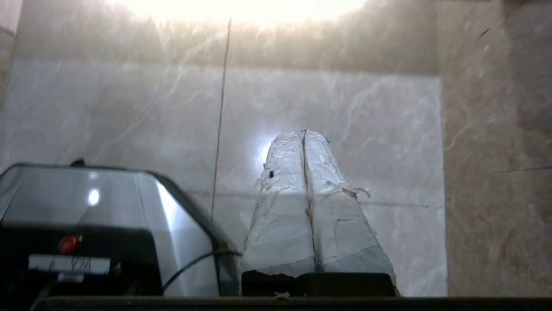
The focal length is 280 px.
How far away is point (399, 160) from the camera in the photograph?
0.701m

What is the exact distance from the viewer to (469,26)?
24.93 inches

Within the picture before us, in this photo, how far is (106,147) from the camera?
698mm

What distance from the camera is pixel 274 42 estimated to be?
0.750 meters

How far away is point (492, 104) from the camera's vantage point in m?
0.553

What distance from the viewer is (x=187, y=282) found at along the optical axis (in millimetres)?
434

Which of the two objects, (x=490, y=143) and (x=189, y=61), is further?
(x=189, y=61)

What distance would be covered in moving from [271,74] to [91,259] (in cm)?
55.8

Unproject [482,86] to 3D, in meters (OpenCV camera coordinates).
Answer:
(0.432, -0.147, 0.582)

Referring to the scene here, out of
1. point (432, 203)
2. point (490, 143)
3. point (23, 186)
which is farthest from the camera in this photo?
point (432, 203)

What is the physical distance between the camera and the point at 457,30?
2.210 feet

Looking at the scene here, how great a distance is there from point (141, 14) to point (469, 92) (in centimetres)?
84.8

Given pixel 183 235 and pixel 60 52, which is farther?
pixel 60 52

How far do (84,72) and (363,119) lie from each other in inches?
29.08

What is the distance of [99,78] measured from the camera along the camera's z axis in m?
0.723

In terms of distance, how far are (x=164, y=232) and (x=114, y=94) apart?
0.467 m

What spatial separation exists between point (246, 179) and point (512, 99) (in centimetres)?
56.7

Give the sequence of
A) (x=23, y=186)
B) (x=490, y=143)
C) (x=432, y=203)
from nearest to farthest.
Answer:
(x=23, y=186)
(x=490, y=143)
(x=432, y=203)

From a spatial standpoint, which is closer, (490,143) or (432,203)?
(490,143)

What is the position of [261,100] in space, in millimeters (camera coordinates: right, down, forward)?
(-42, -145, 725)

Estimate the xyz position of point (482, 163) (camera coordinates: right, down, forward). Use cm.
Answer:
(42.4, 1.5, 57.2)

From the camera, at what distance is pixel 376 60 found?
2.447 feet
